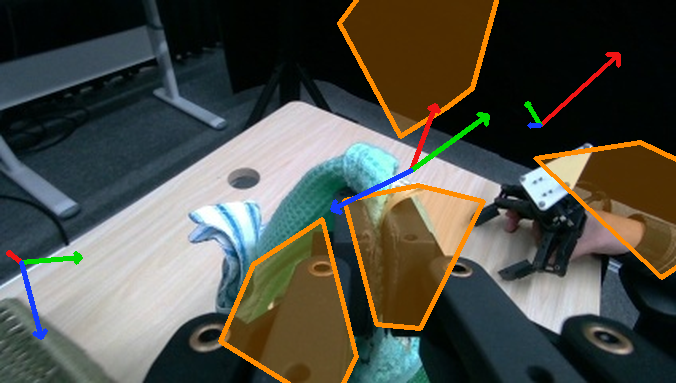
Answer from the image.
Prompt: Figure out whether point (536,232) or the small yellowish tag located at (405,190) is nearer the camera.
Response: The small yellowish tag located at (405,190).

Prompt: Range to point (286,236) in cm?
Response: 14.0 cm.

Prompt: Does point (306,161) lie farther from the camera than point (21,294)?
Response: Yep.

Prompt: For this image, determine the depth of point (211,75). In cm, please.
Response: 212.3 cm.

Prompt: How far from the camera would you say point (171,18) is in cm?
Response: 201.8 cm.

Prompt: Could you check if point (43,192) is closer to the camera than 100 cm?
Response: Nope.

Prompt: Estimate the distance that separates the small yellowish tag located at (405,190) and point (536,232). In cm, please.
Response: 49.6 cm.

